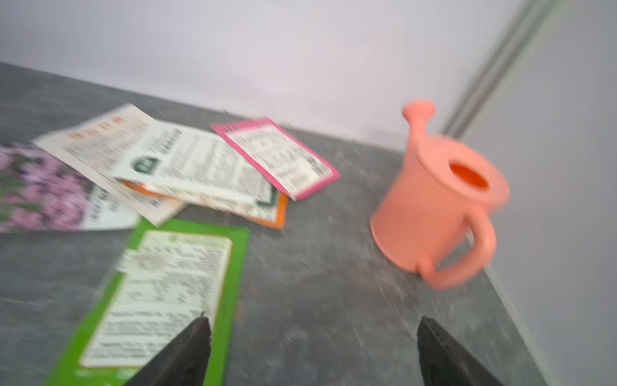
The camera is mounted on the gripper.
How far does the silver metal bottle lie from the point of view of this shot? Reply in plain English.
I can't spot any silver metal bottle.
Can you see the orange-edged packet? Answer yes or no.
Yes.
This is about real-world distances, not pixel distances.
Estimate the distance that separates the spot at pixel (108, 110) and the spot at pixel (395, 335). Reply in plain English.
The real-world distance between the spot at pixel (108, 110) and the spot at pixel (395, 335) is approximately 18.0 in.
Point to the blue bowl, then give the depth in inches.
I can't find the blue bowl in this picture.
